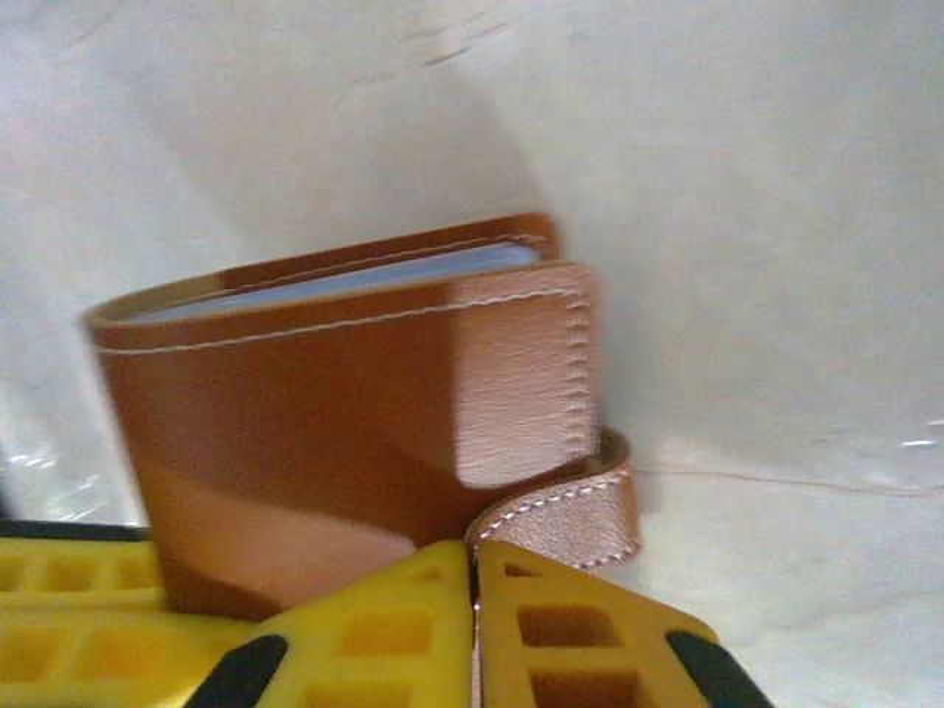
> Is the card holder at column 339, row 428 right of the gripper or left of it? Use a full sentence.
The side of the gripper that the card holder at column 339, row 428 is on is the left.
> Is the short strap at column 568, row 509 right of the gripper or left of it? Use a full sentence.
The side of the gripper that the short strap at column 568, row 509 is on is the right.
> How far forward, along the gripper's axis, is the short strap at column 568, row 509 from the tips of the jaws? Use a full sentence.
Along the tool axis, the short strap at column 568, row 509 sits beyond the tool tip by 0.006 meters.
